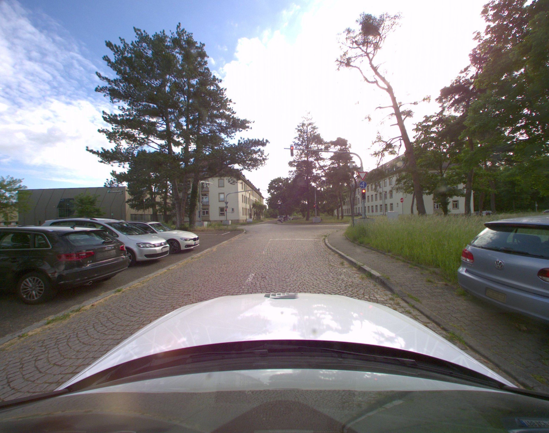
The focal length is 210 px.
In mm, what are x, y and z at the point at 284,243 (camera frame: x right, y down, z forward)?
(347, 1570, 11694)

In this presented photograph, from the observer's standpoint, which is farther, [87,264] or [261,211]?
[261,211]

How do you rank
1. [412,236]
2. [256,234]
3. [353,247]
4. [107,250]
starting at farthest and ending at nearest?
[256,234], [353,247], [412,236], [107,250]

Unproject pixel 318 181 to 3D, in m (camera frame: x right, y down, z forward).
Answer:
(8.21, -6.93, 42.16)

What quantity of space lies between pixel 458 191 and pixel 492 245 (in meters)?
27.8

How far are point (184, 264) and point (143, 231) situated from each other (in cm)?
239

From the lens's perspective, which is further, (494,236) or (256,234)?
(256,234)

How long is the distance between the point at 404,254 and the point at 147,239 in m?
8.49

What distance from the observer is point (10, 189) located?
1174 inches

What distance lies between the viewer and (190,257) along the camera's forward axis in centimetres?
870

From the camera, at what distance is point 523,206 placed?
70.5m

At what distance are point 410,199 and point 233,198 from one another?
42.7m

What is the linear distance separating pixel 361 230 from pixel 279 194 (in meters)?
46.5

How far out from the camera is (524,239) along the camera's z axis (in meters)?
2.62

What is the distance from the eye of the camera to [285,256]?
7778mm

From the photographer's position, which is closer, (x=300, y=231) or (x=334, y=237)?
(x=334, y=237)

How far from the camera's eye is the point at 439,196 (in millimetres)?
24560

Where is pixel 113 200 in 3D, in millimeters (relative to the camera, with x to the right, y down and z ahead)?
(-41194, -3598, 51291)

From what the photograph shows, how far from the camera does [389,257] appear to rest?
262 inches

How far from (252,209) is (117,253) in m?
66.3

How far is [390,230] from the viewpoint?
8241mm

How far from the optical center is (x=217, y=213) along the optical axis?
50.6 m

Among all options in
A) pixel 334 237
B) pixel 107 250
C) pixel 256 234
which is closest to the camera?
pixel 107 250
